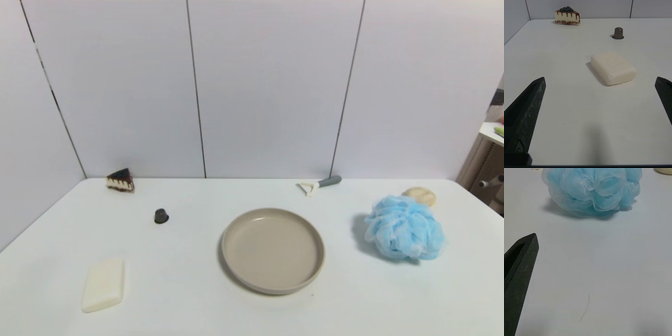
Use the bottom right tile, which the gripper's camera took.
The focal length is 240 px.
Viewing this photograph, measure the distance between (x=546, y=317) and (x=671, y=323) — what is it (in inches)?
4.60

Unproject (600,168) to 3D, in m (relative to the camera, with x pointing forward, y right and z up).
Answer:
(0.311, 0.017, 0.107)

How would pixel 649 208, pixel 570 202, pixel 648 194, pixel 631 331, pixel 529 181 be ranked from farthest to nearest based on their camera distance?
1. pixel 529 181
2. pixel 648 194
3. pixel 649 208
4. pixel 570 202
5. pixel 631 331

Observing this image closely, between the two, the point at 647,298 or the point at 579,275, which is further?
the point at 579,275

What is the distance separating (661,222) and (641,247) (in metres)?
0.07

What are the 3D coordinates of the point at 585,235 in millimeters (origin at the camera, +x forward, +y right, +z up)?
(335, -3, 23)

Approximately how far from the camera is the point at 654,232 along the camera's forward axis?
0.33 m

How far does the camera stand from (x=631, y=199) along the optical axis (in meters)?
0.37

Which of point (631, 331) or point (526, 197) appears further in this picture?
point (526, 197)

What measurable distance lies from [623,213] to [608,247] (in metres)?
0.09

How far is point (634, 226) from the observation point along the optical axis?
1.134ft

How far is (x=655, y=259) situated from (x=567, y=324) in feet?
0.43

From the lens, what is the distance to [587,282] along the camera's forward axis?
0.27 m

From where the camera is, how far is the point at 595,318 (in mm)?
229

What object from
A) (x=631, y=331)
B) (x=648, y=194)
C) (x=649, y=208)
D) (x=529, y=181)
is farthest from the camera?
(x=529, y=181)

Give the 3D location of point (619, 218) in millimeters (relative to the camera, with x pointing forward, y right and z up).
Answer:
(364, 48, 50)

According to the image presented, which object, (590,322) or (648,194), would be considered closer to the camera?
(590,322)

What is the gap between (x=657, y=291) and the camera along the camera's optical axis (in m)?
0.25

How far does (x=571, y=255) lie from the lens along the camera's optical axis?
0.996ft

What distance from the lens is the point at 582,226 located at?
35.3cm

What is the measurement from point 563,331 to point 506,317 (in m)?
0.14

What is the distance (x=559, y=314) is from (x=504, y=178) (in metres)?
0.37

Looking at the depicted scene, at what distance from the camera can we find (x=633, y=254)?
0.30 m
